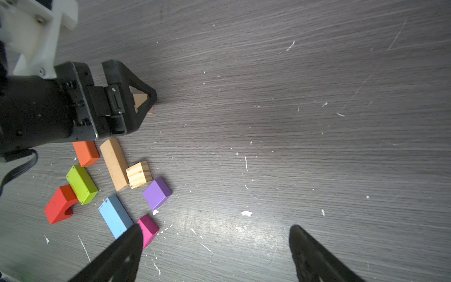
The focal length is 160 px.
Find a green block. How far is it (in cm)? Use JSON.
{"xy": [85, 189], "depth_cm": 26.3}
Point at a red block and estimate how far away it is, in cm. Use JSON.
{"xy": [58, 212], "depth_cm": 26.4}
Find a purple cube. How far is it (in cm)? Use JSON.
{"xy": [157, 193], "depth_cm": 21.5}
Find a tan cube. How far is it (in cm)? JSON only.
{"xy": [138, 172], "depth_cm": 22.7}
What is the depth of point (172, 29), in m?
0.228
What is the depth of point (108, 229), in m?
0.266
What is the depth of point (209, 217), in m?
0.208
